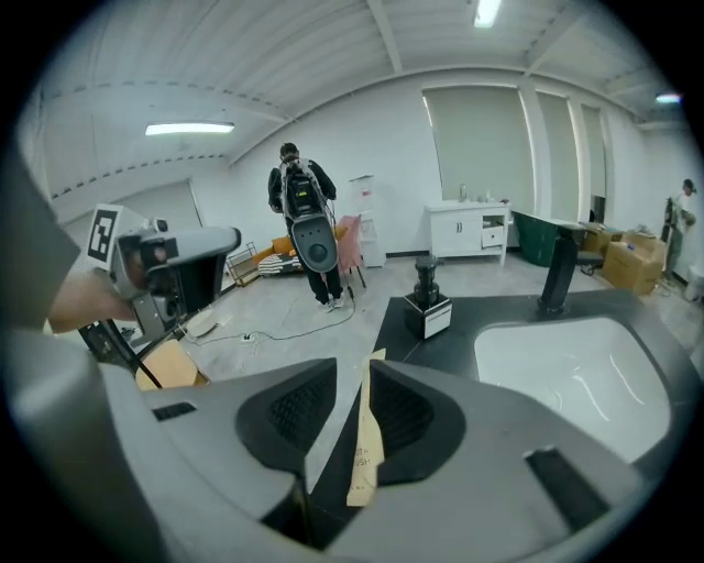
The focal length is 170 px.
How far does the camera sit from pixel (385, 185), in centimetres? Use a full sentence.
Pixel (385, 185) has a depth from the camera of 237.8 cm.

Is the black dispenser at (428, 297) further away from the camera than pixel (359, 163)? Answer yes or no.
no

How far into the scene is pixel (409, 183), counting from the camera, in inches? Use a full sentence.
The camera sees pixel (409, 183) at a depth of 88.6 in.

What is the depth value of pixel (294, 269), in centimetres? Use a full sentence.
From the lens, pixel (294, 269) is about 290.6 cm away.

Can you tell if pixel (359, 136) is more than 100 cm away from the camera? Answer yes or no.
yes

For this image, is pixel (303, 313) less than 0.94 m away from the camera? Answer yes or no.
no

